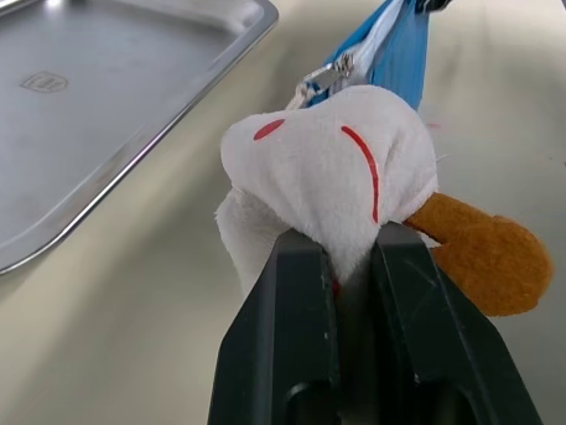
(1) What is the depth value of the small white toy at pixel 330,174?
Solution: About 3.2 in from the camera.
(2) Straight-line distance, the spot at 515,283 to the small white toy at pixel 330,174?
Solution: I'd say 1.6 in.
(3) Estimate how far from the lens the spot at 403,271 is.
Solution: The spot at 403,271 sits about 2.8 in away.
(4) What's the camera depth reading for the spot at 515,283?
Solution: Roughly 3.5 in from the viewpoint.
(5) How far is the spot at 473,247 from where the picture was taken?
Solution: Close to 3.6 in.
(6) Tell me the distance from the viewpoint to the spot at 130,252.
Solution: The depth is 7.7 in.
